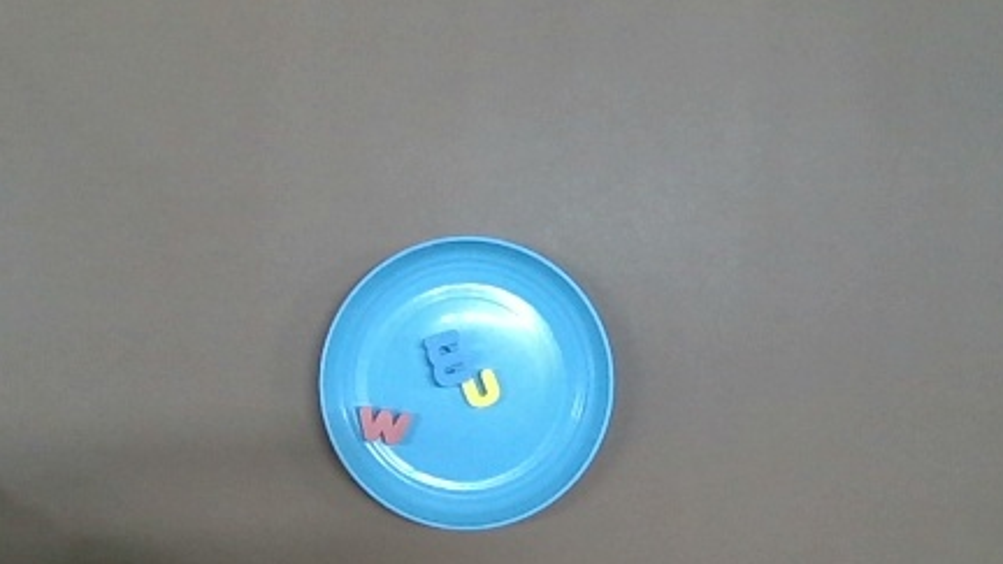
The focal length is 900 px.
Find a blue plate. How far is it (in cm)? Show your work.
Location: (465, 370)
Edges: (466, 237), (466, 528)
Size in the image = 528 - 237 = 291 px
Actual size ≈ 19.6 cm
Distance from the camera = focal length · actual size / size in the image = 900 · 19.6 / 291 = 60.6 cm
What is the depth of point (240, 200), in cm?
61.2
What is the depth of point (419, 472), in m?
0.62
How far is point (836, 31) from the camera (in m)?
0.62
